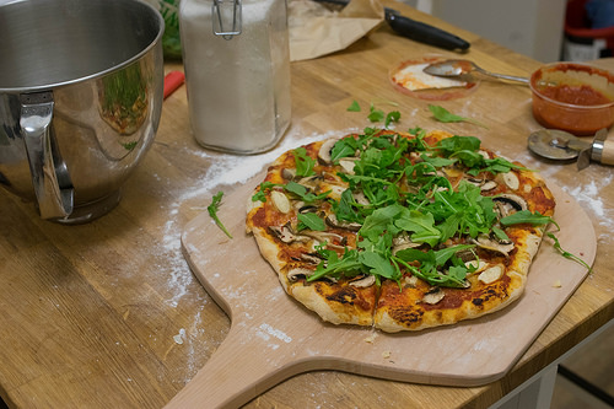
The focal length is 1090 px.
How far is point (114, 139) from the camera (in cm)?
107.1
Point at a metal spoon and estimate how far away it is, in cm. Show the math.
Location: (466, 69)
Edge pixels: (427, 65), (528, 79)
Size in pixels = √((528 − 427)² + (79 − 65)²) = 102 px
Real size ≈ 13.1 cm
Depth = focal length × real size / size in pixels = 1090 × 13.1 / 102 = 140.0 cm
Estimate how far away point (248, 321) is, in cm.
100.3
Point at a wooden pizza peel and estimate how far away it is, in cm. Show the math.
Location: (360, 350)
Edge pixels: (231, 324), (570, 295)
Size in pixels = √((570 − 231)² + (324 − 295)²) = 340 px
Real size ≈ 30.7 cm
Depth = focal length × real size / size in pixels = 1090 × 30.7 / 340 = 98.4 cm
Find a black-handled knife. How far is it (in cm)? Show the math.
Location: (424, 32)
Edge pixels: (386, 17), (467, 48)
Size in pixels = √((467 − 386)² + (48 − 17)²) = 87 px
Real size ≈ 11.9 cm
Depth = focal length × real size / size in pixels = 1090 × 11.9 / 87 = 149.1 cm
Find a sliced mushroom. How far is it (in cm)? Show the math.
Location: (324, 236)
Edge pixels: (302, 232), (345, 240)
Size in pixels = √((345 − 302)² + (240 − 232)²) = 44 px
Real size ≈ 4.3 cm
Depth = focal length × real size / size in pixels = 1090 × 4.3 / 44 = 106.5 cm
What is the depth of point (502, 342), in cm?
97.1
